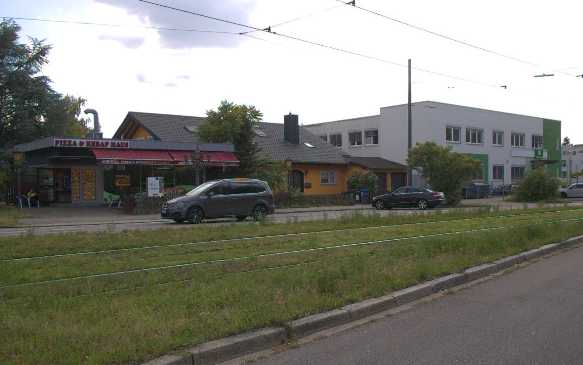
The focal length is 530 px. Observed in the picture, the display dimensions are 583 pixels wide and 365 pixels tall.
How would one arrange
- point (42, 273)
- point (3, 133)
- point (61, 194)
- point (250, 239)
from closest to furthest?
point (42, 273)
point (250, 239)
point (61, 194)
point (3, 133)

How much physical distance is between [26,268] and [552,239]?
1073 centimetres

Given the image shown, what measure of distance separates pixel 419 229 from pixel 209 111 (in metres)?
26.2

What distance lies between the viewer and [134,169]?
39.7 metres

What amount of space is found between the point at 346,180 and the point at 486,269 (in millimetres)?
41490

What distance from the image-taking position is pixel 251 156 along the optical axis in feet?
125

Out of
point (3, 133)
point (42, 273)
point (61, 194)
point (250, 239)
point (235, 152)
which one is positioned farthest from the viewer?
point (3, 133)

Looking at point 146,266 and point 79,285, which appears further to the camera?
point 146,266

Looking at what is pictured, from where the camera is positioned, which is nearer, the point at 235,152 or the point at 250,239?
the point at 250,239

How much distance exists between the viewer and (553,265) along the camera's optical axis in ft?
30.7

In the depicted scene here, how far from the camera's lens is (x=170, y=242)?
534 inches

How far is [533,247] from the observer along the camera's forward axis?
10785 millimetres

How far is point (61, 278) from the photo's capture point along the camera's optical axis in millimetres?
8708

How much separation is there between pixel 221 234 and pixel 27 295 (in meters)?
8.34

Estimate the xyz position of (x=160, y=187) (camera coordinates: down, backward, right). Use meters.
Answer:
(0.30, -30.02, -7.36)

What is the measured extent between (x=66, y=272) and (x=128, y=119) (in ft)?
128

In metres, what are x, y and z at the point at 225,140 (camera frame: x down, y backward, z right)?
(-2.82, -38.00, -4.68)

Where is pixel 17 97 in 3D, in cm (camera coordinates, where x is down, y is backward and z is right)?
(-879, -5868, -2995)

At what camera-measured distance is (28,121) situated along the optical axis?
167ft

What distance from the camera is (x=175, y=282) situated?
770 cm

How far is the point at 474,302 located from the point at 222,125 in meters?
31.7

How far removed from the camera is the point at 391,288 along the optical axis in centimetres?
689

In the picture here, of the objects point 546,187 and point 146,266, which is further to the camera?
point 546,187
